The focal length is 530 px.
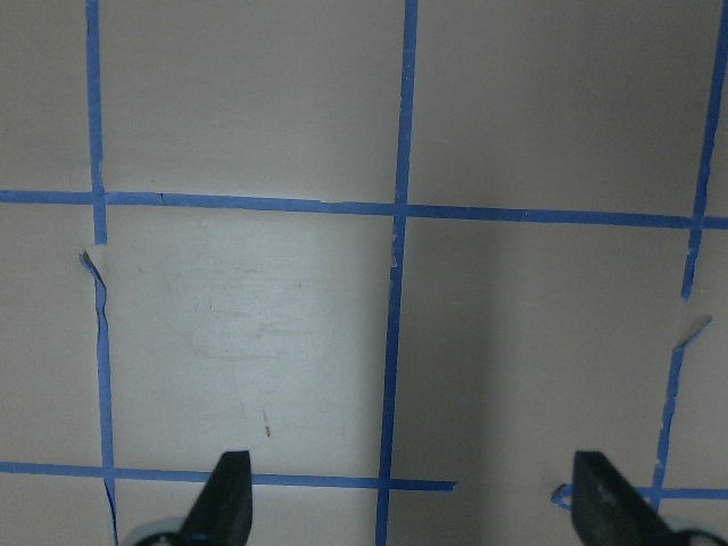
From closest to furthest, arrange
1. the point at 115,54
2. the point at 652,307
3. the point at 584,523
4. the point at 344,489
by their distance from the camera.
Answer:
1. the point at 584,523
2. the point at 115,54
3. the point at 652,307
4. the point at 344,489

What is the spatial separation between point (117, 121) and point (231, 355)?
20.8 cm

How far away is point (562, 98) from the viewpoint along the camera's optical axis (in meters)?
0.410

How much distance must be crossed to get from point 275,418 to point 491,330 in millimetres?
200

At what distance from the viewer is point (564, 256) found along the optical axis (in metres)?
0.431

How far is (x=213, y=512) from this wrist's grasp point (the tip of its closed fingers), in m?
0.065

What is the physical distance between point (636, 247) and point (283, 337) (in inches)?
11.81

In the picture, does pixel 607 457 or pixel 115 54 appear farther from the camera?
pixel 607 457

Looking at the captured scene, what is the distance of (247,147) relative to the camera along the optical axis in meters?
0.416

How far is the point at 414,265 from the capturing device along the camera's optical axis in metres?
0.432

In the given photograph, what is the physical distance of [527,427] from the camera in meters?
0.456

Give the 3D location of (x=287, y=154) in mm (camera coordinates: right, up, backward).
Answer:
(-65, 94, -417)

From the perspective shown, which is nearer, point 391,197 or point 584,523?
point 584,523

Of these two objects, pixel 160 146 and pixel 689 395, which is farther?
pixel 689 395

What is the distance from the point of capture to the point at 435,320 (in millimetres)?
440

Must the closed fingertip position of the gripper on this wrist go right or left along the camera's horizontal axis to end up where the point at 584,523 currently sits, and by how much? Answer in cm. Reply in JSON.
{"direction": "right", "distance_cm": 4.4}

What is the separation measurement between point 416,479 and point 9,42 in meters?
0.485

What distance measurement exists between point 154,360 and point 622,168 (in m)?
0.416

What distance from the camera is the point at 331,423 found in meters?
0.455

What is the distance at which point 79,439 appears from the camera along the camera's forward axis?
1.500 feet

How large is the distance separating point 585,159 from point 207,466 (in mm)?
410

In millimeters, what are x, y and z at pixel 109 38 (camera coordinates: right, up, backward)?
(-199, 180, -402)

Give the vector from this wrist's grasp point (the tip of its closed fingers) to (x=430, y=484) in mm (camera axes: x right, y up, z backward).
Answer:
(43, -129, -305)

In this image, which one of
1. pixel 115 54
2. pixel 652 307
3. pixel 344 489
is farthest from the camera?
pixel 344 489

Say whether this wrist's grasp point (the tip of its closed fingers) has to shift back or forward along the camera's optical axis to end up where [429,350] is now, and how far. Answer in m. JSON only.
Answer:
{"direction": "forward", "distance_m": 0.284}

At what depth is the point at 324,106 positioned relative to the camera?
411mm

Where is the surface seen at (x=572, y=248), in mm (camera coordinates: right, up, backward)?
(166, 19, -430)
